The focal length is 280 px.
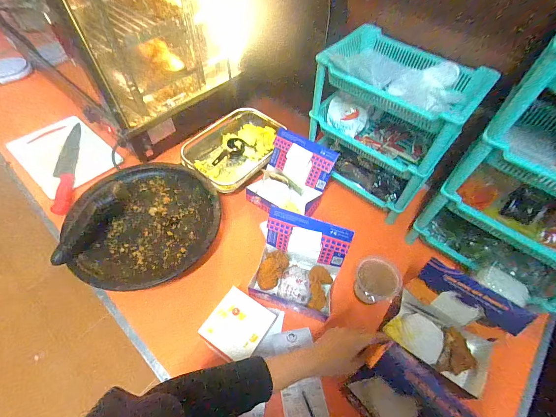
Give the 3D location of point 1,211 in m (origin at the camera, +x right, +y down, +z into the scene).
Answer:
(-1.807, 0.021, 1.807)

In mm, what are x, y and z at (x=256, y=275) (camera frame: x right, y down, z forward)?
(-48, 146, 608)

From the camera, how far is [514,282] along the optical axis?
587 mm

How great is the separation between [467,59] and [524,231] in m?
0.387

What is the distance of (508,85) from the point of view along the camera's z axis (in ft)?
1.605

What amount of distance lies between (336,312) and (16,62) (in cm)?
142.4

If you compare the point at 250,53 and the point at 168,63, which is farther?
the point at 250,53

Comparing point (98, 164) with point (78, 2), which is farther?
point (98, 164)

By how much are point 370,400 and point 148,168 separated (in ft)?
2.453

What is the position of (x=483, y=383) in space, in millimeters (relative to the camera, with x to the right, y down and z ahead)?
(386, 328, 518)

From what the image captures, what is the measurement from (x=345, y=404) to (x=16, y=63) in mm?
1521

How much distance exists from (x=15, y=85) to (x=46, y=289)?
1.153m

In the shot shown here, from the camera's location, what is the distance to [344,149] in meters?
0.783

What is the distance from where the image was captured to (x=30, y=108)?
100.1 centimetres

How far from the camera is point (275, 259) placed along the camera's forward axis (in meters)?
0.602

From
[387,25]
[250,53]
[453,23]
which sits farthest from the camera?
[250,53]

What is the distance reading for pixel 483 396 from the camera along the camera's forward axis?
1.673 ft

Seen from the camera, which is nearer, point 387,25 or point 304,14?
point 387,25

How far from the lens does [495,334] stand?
51.3 cm

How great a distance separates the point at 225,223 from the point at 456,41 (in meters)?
0.662

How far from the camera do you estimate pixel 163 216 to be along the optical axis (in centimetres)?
68.7

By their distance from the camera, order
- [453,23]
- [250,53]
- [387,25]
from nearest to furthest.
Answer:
1. [453,23]
2. [387,25]
3. [250,53]

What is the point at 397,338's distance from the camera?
56.5 centimetres
